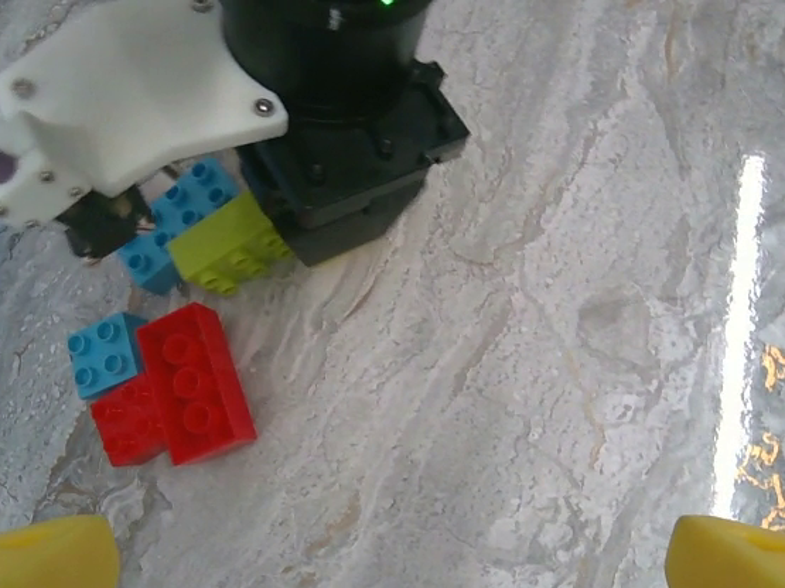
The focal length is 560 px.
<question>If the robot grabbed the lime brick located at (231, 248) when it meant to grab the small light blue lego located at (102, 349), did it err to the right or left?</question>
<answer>right</answer>
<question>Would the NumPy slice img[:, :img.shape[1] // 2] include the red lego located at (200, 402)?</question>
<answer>yes</answer>
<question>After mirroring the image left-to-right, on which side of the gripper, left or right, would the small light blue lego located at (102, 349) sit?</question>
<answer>right</answer>
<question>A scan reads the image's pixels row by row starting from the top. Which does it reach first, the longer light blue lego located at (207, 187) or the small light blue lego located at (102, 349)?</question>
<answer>the longer light blue lego</answer>
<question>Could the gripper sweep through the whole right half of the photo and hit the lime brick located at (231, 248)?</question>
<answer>no</answer>
